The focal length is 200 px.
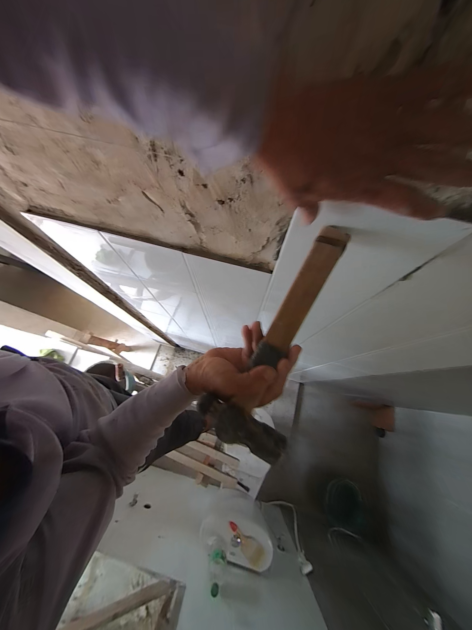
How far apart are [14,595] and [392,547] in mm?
1856

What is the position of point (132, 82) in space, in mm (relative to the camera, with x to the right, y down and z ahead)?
(-64, -145, 127)

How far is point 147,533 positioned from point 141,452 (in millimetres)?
1226

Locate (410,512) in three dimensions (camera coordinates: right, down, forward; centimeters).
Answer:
(107.5, 121.6, 125.1)

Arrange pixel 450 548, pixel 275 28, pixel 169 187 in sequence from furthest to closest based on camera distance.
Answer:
1. pixel 450 548
2. pixel 169 187
3. pixel 275 28

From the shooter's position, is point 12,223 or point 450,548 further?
point 450,548

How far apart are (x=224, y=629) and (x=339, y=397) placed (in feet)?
4.71

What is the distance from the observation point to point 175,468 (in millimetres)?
1575

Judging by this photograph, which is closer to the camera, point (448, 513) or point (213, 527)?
point (213, 527)

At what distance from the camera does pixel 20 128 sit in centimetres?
28.3

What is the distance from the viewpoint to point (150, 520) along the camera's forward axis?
43.63 inches

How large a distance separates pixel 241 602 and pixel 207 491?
0.54 metres

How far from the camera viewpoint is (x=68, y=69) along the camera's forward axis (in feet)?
0.41

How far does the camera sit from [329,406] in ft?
5.64

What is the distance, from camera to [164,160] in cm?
27.0

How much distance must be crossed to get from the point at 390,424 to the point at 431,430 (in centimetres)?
29.6

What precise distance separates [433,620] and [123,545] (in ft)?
4.33

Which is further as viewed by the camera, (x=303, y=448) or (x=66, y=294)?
(x=66, y=294)

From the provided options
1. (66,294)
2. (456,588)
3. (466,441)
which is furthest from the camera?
(66,294)

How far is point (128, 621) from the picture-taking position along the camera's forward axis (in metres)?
1.38

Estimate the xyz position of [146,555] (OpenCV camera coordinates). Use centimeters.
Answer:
(-41.7, 111.7, 94.5)

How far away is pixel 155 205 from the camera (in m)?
0.35

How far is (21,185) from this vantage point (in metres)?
0.40
